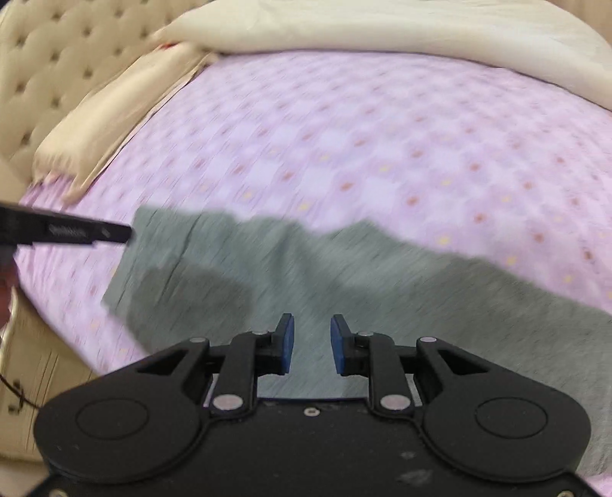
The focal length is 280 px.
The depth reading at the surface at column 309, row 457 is 4 cm.
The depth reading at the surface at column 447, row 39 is 49 cm.
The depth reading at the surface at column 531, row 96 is 42 cm.
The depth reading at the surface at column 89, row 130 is 60 cm.
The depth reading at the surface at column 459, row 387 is 6 cm.
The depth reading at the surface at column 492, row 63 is 48 cm.
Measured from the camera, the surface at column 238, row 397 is 6 cm away.
